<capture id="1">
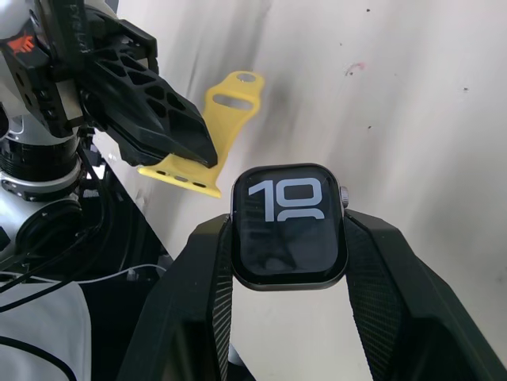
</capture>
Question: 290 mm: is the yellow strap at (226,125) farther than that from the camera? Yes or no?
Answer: No

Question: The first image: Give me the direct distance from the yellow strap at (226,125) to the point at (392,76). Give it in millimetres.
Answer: Approximately 81 mm

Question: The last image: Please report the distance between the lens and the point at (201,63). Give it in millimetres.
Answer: Approximately 293 mm

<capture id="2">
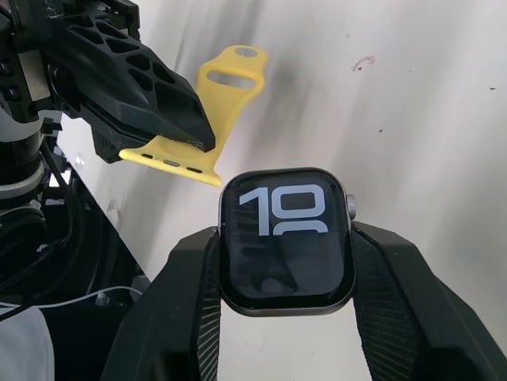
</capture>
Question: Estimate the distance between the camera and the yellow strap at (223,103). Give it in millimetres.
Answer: Approximately 137 mm

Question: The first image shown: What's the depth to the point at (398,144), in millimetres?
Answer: Approximately 138 mm

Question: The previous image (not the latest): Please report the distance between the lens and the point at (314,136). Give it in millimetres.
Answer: Approximately 176 mm

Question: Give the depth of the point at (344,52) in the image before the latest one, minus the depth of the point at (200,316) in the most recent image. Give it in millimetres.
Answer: 104 mm

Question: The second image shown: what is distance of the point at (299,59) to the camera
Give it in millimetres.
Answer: Approximately 194 mm

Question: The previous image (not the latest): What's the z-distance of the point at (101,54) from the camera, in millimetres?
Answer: Approximately 140 mm

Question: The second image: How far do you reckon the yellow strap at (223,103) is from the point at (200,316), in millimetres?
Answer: Approximately 92 mm

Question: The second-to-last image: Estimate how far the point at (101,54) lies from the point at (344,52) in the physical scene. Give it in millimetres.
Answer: Approximately 122 mm

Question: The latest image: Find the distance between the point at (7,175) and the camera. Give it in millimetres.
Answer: Approximately 261 mm

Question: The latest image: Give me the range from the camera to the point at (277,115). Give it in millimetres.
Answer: Approximately 201 mm

